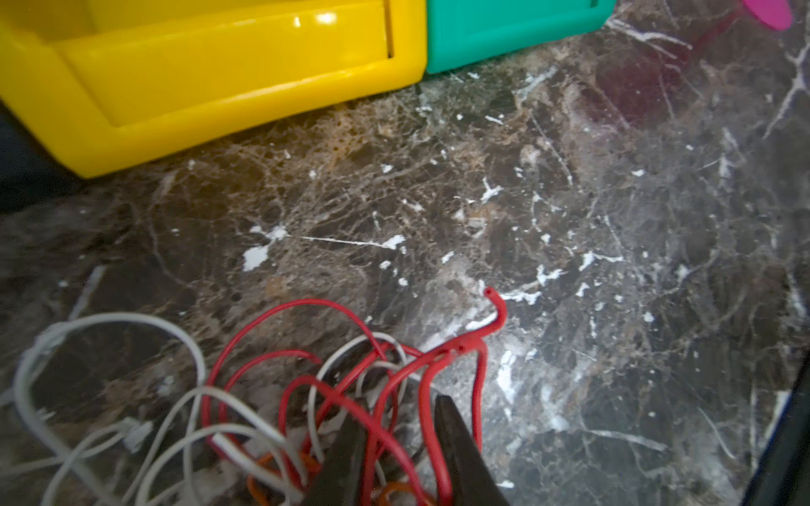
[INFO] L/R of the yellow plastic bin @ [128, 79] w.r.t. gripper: Left
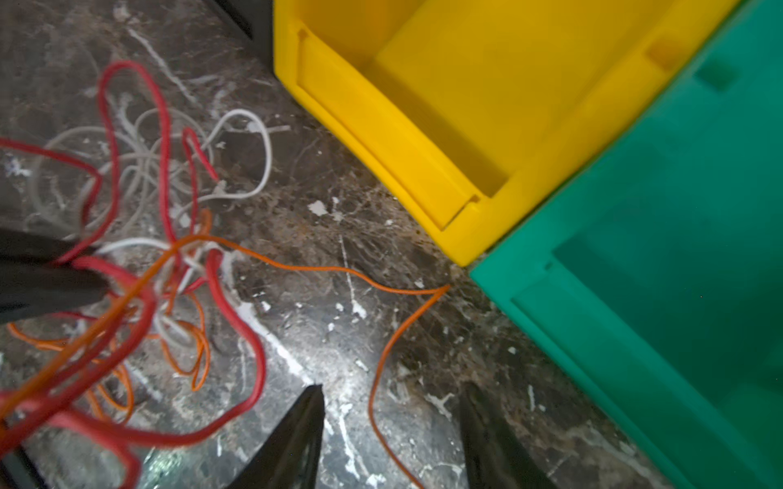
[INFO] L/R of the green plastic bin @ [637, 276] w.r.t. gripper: Right
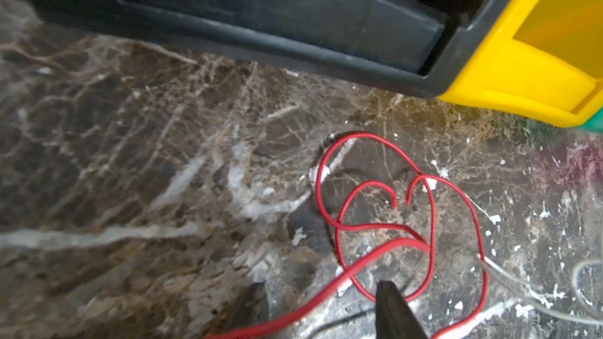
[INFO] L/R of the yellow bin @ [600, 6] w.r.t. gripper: Right
